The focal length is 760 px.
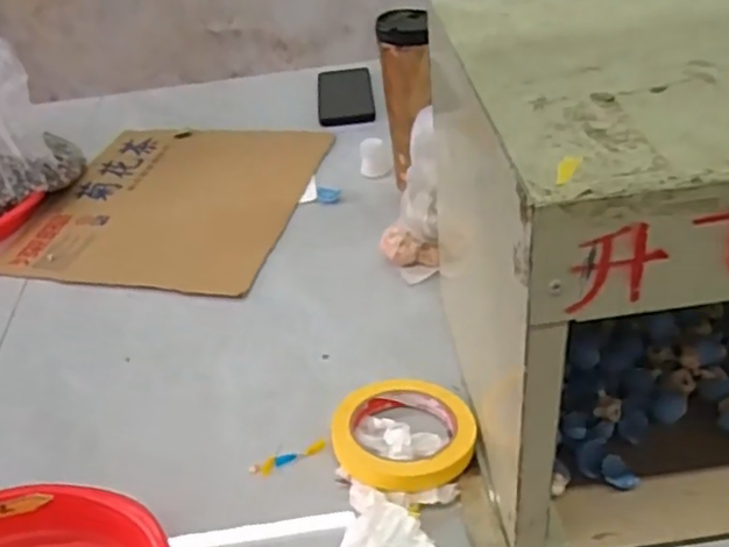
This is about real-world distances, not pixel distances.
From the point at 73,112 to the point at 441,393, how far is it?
0.81m

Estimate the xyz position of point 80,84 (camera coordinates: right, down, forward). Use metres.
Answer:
(-0.825, -0.550, 2.200)

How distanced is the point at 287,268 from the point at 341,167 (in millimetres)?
195

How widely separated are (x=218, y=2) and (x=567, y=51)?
1843mm

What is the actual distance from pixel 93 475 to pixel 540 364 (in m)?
0.37

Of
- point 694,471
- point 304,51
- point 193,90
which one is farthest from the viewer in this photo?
point 304,51

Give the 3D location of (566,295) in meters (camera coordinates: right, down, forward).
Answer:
(0.096, 0.010, 0.360)

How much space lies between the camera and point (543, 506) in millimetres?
459

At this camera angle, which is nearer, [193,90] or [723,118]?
[723,118]

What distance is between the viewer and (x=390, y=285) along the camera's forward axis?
73.5 centimetres

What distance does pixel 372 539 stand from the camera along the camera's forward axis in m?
0.48

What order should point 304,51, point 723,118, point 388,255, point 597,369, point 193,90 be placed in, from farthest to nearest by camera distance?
point 304,51, point 193,90, point 388,255, point 597,369, point 723,118

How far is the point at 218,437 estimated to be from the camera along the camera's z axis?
23.73 inches

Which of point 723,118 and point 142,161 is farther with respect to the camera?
point 142,161

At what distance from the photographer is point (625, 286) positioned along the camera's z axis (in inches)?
14.20

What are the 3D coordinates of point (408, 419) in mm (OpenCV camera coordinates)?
(34, 114, 589)

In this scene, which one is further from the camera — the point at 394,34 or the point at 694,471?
the point at 394,34

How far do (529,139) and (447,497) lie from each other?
275 millimetres

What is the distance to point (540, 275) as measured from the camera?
35.1 centimetres

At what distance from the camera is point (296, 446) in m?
0.59

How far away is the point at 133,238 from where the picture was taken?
842mm

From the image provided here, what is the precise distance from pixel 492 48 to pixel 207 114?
0.67 m

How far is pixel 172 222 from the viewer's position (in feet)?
2.83
